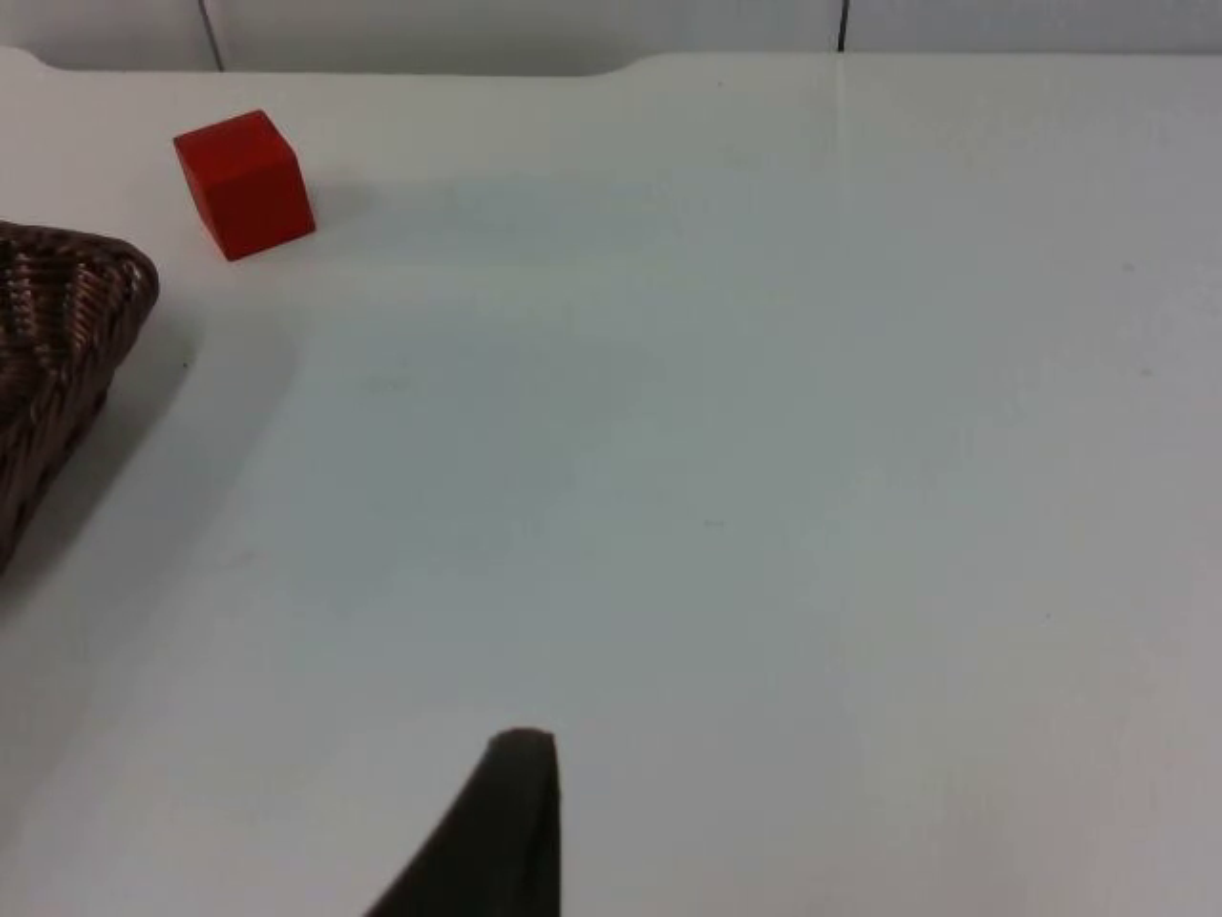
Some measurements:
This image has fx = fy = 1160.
### To pick up the red cube located at (245, 182), how wide is it across?
A) 11.2 cm B) 2.5 cm C) 1.2 cm D) 5.3 cm
D

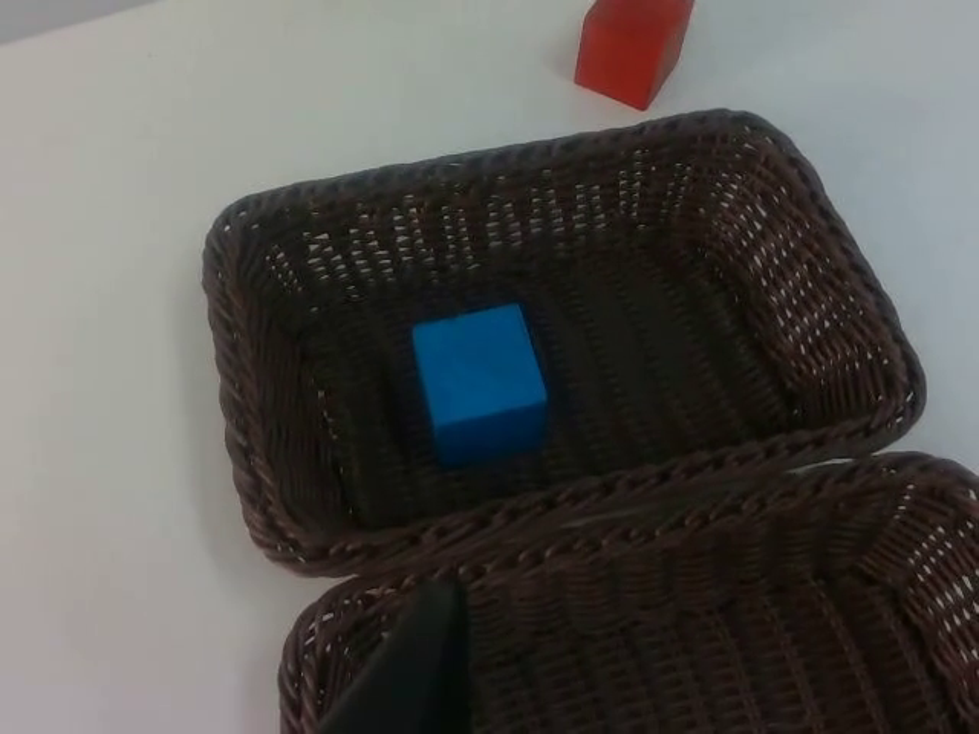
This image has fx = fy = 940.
### To pick up the blue cube located at (478, 384), how wide is it across?
A) 8.2 cm B) 5.2 cm
B

